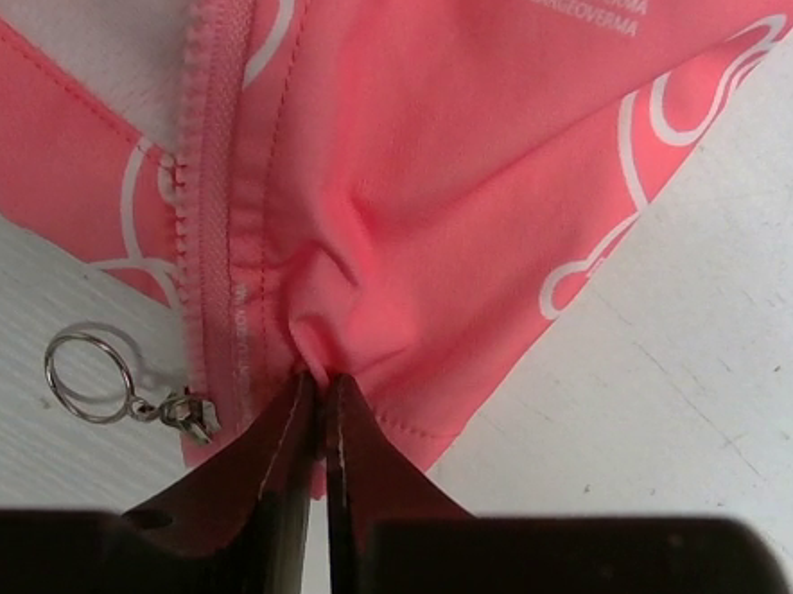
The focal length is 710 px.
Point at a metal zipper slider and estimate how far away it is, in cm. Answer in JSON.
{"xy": [182, 410], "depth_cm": 15.1}
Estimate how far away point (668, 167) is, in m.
0.123
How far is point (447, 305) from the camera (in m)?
0.134
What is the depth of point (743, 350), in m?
0.152
